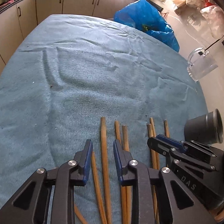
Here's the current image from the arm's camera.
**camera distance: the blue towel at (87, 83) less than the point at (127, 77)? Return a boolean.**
True

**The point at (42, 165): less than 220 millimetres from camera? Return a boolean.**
True

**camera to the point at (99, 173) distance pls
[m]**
0.134

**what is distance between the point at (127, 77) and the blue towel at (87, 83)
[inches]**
3.3

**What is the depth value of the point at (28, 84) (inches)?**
5.3

